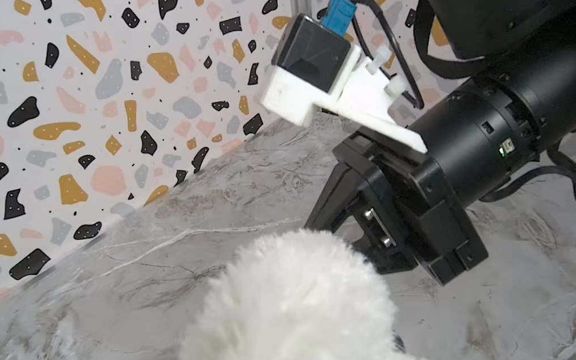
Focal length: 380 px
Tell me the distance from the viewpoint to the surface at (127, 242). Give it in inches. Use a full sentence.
Measured from the camera, the surface at (127, 242) is 22.7 in away.
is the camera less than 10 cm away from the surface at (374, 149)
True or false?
false
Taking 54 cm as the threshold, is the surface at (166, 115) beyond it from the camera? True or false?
true
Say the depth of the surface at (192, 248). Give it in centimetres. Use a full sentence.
The camera is separated from the surface at (192, 248) by 54.9 cm.
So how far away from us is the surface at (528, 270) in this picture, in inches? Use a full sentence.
Measured from the camera, the surface at (528, 270) is 18.0 in away.
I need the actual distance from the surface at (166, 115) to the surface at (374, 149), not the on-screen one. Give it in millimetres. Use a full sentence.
Measured in 3D, the distance from the surface at (166, 115) to the surface at (374, 149) is 526 mm.
